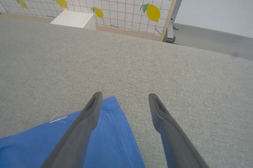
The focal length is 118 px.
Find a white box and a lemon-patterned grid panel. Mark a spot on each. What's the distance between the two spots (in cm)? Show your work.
White box: at (72, 19), depth: about 72.9 cm
Lemon-patterned grid panel: at (123, 16), depth: about 72.1 cm
Difference in the image plane: about 31.4 cm
Depth difference = 72.9 - 72.1 = 0.8 cm
Straight-line distance = sqrt(difference in the image plane^2 + depth difference^2) = sqrt(31.4^2 + 0.8^2) = 31.4 cm
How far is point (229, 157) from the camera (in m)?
0.151
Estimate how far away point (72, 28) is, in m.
0.304
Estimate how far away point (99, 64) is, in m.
0.231
